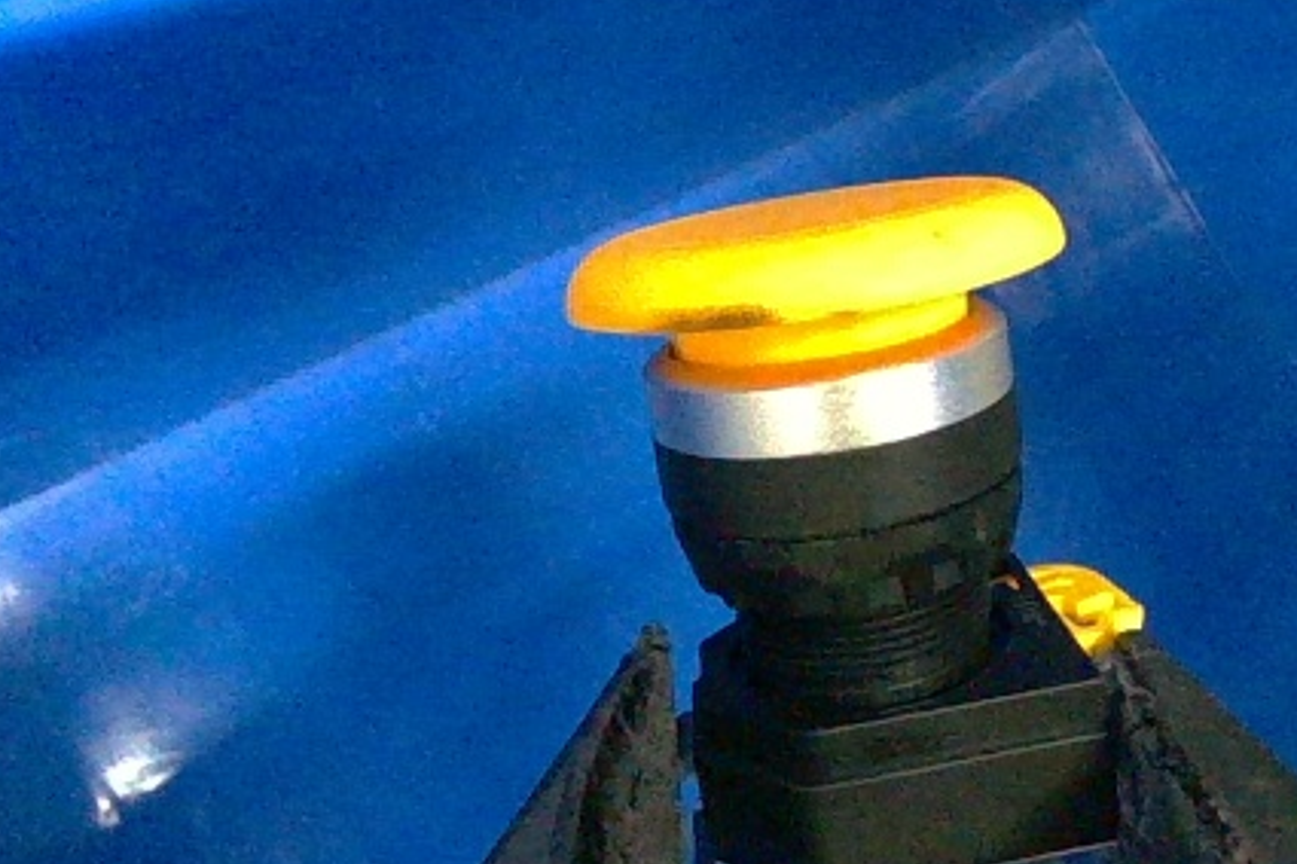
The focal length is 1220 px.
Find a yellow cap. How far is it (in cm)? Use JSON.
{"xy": [862, 270], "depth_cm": 8.0}
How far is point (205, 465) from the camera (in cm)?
26.2
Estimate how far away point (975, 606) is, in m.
0.094
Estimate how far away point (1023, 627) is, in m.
0.099
